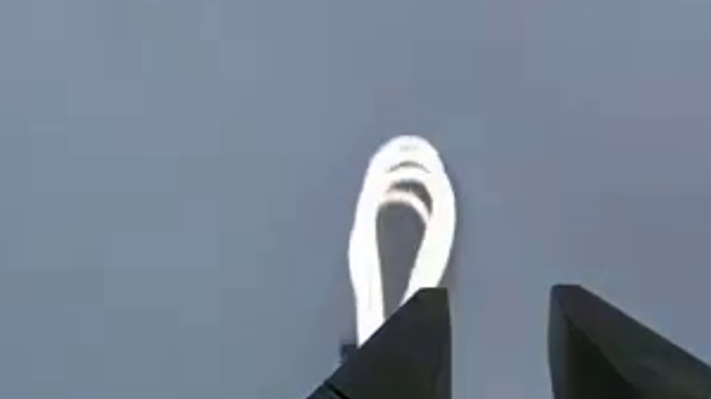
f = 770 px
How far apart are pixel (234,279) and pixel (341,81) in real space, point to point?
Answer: Roughly 0.078 m
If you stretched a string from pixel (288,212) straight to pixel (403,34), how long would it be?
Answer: Roughly 0.070 m
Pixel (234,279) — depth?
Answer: Roughly 0.274 m
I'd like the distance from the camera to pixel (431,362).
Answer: Roughly 0.081 m
